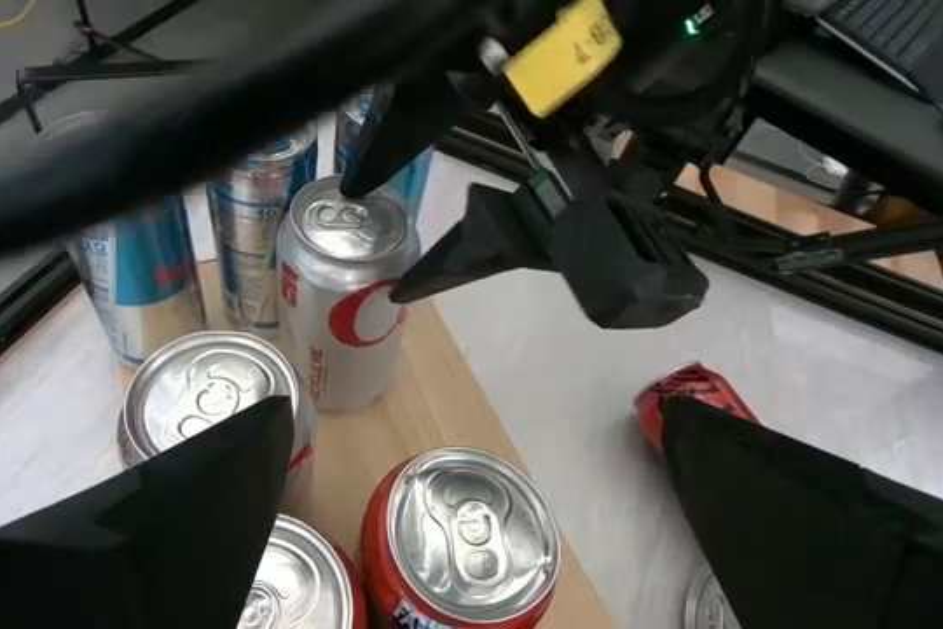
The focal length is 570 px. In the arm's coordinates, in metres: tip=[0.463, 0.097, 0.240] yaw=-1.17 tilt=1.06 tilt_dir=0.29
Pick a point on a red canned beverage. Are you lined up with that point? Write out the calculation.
Red canned beverage: pixel (460, 535)
Where the gripper would land if lowered straight down: (406, 546)
Error right in the picture ≈ 0.016 m
Error up in the picture ≈ 0.004 m
Picture right, in the arm's axes = (cos(yaw), sin(yaw)) = (cos(-1.17), sin(-1.17)) = (0.390, -0.921)
Picture up, in the arm's axes = (-sin(yaw), cos(yaw)) = (0.921, 0.390)
Move = error right · picture right + error up · picture up = 0.016 · (0.390, -0.921) + 0.004 · (0.921, 0.390) = (0.010, -0.013) m
New position = tip + move = (0.463, 0.097) + (0.010, -0.013) = (0.473, 0.084) m
Length of the move = √(0.010² + (-0.013)²) = 0.016 m
Lined up (within 0.02 m)? 0.016 < 0.02, so yes
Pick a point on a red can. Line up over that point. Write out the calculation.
Red can: pixel (692, 381)
Where the gripper would land if lowered straight down: (406, 546)
Error right in the picture ≈ 0.198 m
Error up in the picture ≈ 0.146 m
Picture right, in the arm's axes = (cos(yaw), sin(yaw)) = (cos(-1.17), sin(-1.17)) = (0.390, -0.921)
Picture up, in the arm's axes = (-sin(yaw), cos(yaw)) = (0.921, 0.390)
Move = error right · picture right + error up · picture up = 0.198 · (0.390, -0.921) + 0.146 · (0.921, 0.390) = (0.212, -0.125) m
New position = tip + move = (0.463, 0.097) + (0.212, -0.125) = (0.675, -0.028) m
Length of the move = √(0.212² + (-0.125)²) = 0.246 m
Already lined up (within 0.02 m)? 0.246 ≥ 0.02, so no
